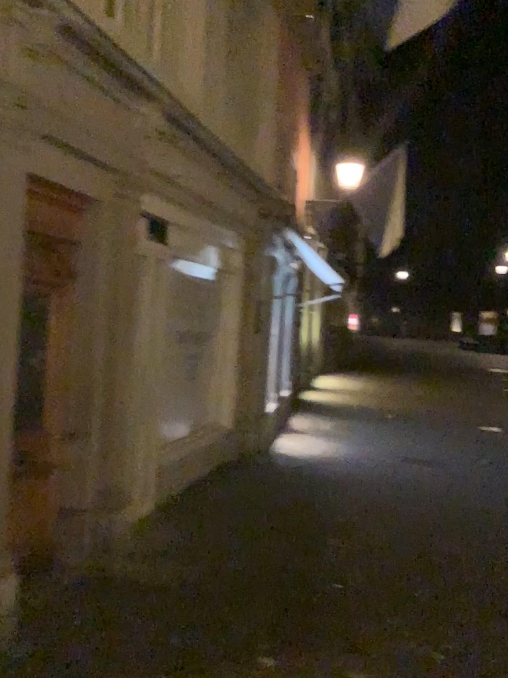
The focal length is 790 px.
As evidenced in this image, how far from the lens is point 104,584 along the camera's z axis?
4853mm

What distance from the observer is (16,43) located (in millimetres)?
3605

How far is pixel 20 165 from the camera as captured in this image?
153 inches

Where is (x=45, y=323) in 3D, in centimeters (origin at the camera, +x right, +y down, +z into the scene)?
(-130, -9, 488)

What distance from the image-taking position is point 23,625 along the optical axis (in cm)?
409

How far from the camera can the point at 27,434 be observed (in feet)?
15.7

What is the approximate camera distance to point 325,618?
185 inches

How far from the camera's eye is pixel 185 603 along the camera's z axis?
4.70 m

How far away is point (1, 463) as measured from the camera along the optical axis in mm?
3866

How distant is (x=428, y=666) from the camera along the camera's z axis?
4.12 m
